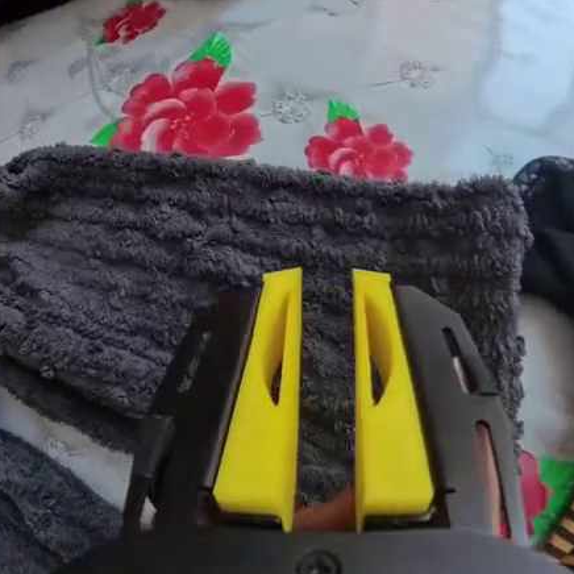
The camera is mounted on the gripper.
Prompt: Give me the depth of point (507, 61).
Response: 0.302 m.

Prompt: Which would the camera see as farther away: point (286, 55) or point (532, 444)?
Response: Point (286, 55).

Prompt: What's the difference between how far point (241, 28) is and how far point (9, 460) is from the camera?
Response: 0.097 m.

